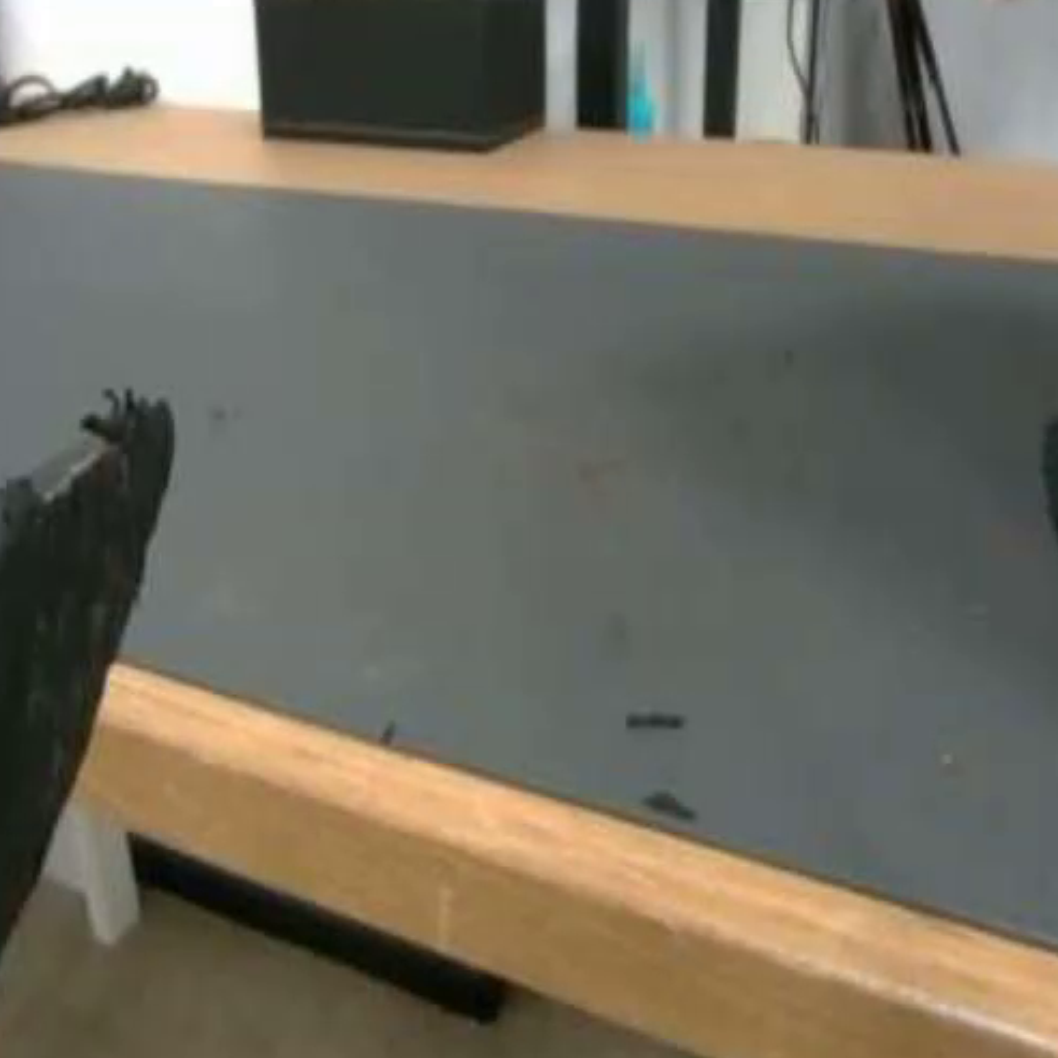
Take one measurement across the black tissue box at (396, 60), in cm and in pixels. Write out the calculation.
Physical size ≈ 22.6 cm
Edge pixels: (259, 60), (545, 60)
Apparent size = 545 - 259 = 286 px
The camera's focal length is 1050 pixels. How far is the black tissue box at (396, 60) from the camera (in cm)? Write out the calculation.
Depth = focal length * physical size / apparent size = 1050 * 22.6 / 286 = 83.0 cm
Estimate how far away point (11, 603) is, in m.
0.10
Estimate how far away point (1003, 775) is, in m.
0.23
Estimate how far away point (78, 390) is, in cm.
42.0
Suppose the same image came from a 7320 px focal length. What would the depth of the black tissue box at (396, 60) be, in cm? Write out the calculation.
Depth = focal length * physical size / apparent size = 7320 * 22.6 / 286 = 578.4 cm
